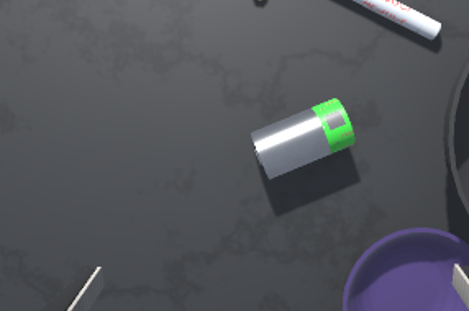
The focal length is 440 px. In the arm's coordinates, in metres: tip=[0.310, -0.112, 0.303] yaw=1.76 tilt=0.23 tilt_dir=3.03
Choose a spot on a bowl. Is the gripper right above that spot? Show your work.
Bowl: at (412, 303)
Where the gripper would land: (256, 168)
Error right in the image ≈ 0.110 m
Error up in the image ≈ -0.100 m
Image right, in the arm's axes = (cos(yaw), sin(yaw)) = (cos(1.76), sin(1.76)) = (-0.188, 0.982)
Image up, in the arm's axes = (-sin(yaw), cos(yaw)) = (-0.982, -0.188)
Move = error right · image right + error up · image up = 0.110 · (-0.188, 0.982) + (-0.100) · (-0.982, -0.188) = (0.078, 0.127) m
Goal = tip + move = (0.310, -0.112) + (0.078, 0.127) = (0.388, 0.015) m
Distance to move = √(0.078² + 0.127²) = 0.149 m
Lined up (within 0.02 m)? 0.149 ≥ 0.02, so no
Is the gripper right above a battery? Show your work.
Battery: at (302, 138)
Where the gripper would land: (256, 168)
Error right in the image ≈ 0.028 m
Error up in the image ≈ 0.022 m
Image right, in the arm's axes = (cos(yaw), sin(yaw)) = (cos(1.76), sin(1.76)) = (-0.188, 0.982)
Image up, in the arm's axes = (-sin(yaw), cos(yaw)) = (-0.982, -0.188)
Move = error right · image right + error up · image up = 0.028 · (-0.188, 0.982) + 0.022 · (-0.982, -0.188) = (-0.027, 0.023) m
Goal = tip + move = (0.310, -0.112) + (-0.027, 0.023) = (0.283, -0.089) m
Distance to move = √((-0.027)² + 0.023²) = 0.035 m
Lined up (within 0.02 m)? 0.035 ≥ 0.02, so no
